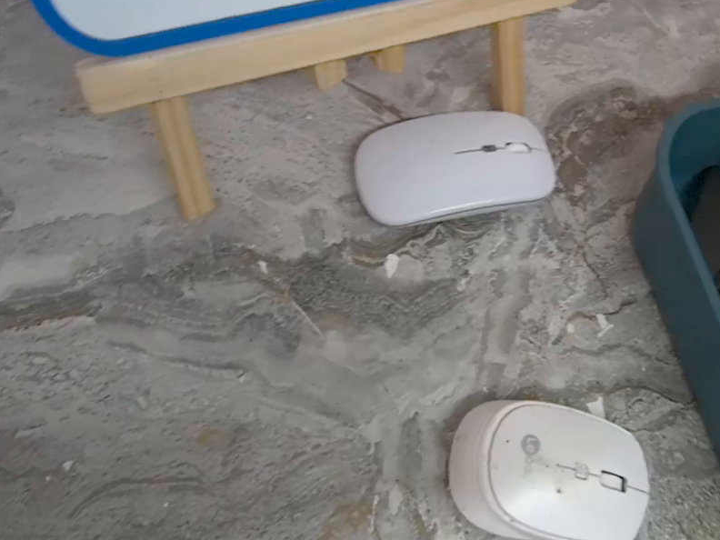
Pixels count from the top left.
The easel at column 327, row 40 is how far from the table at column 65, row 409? 18.2 cm
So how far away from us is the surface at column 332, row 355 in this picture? 31.0 cm
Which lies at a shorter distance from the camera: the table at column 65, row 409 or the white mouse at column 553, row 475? the white mouse
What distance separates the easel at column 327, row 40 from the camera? 27.6 cm
